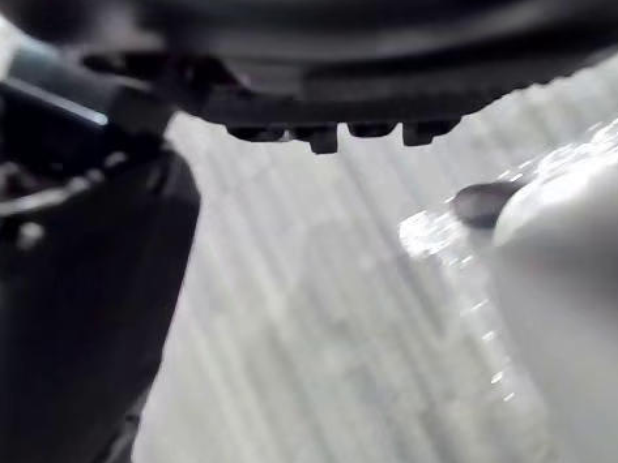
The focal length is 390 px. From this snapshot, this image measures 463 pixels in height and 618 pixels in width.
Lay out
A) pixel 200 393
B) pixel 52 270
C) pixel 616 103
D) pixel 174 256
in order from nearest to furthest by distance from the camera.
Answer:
pixel 52 270, pixel 174 256, pixel 616 103, pixel 200 393

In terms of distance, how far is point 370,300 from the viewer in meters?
0.645

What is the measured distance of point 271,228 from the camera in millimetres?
690

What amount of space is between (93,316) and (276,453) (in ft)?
2.493

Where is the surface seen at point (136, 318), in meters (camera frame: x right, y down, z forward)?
(-0.032, 0.016, 0.073)

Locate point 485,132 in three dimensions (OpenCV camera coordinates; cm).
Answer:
(26.8, -15.1, 59.9)

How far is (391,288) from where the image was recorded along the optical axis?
63.3cm

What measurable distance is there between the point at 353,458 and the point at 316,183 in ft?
1.509

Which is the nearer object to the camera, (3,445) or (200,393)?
(3,445)

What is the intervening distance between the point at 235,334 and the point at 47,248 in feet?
2.330

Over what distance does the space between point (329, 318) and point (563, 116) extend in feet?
1.537

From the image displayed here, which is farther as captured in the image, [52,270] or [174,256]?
[174,256]

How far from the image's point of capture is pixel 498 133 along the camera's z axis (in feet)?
1.956

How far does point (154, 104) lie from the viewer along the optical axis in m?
0.062

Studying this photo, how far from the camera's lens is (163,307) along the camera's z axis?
8.1 cm

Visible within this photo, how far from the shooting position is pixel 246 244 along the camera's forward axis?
707 mm

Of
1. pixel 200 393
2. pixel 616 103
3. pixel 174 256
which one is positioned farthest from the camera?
pixel 200 393

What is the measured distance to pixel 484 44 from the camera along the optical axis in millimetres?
49

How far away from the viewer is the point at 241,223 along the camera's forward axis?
707mm

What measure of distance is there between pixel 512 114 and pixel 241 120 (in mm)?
627

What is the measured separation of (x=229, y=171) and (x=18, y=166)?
0.670 m

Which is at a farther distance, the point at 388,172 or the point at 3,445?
the point at 388,172

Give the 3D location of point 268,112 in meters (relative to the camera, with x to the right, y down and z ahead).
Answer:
(-0.007, -0.021, 0.070)
